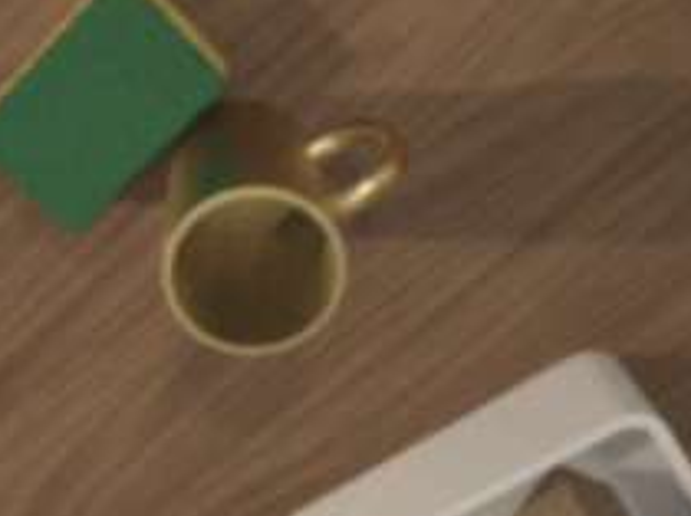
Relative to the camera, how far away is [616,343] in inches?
20.23

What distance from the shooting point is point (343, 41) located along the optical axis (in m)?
0.432

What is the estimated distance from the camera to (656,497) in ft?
1.823

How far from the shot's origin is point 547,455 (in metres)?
0.465

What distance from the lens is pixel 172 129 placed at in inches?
15.65

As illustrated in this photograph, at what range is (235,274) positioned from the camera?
1.359 ft

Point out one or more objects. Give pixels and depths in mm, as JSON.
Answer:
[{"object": "sponge", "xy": [100, 100], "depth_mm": 388}, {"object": "mug", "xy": [264, 244], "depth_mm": 442}]

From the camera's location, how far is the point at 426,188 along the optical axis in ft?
1.526

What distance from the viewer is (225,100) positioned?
1.425 ft
